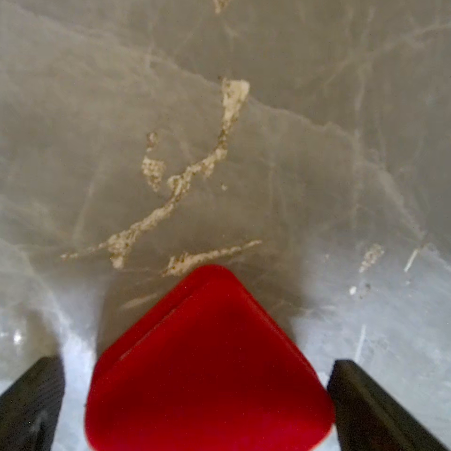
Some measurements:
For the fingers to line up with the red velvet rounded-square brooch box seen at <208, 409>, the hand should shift 0.5 centimeters to the right.
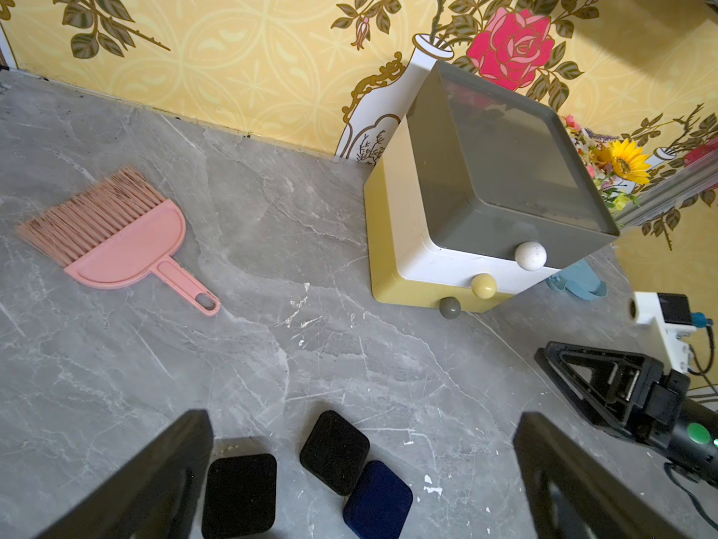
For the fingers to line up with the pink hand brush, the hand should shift 26.4 centimeters to the left.
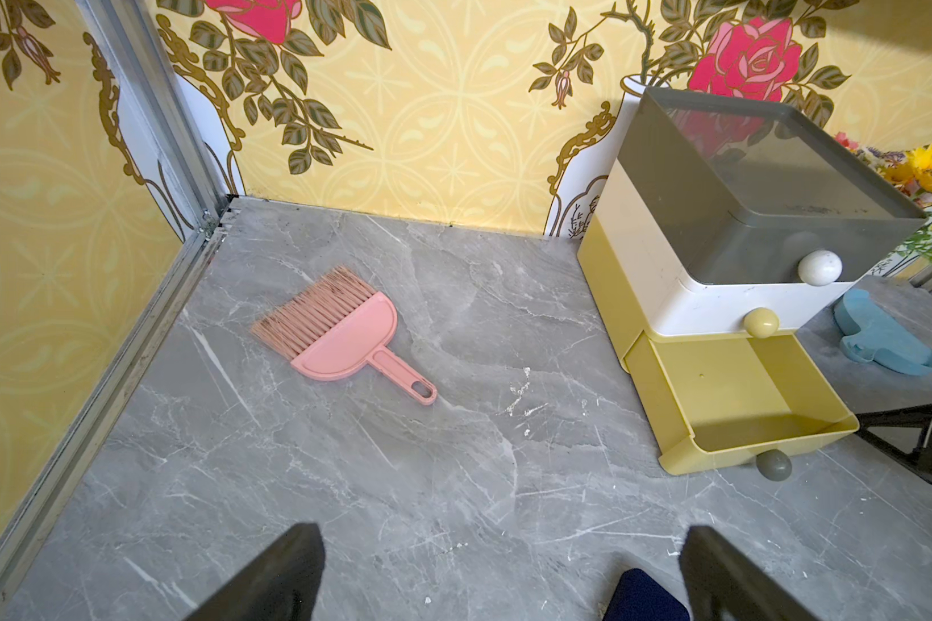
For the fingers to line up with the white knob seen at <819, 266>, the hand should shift 26.1 centimeters to the right.
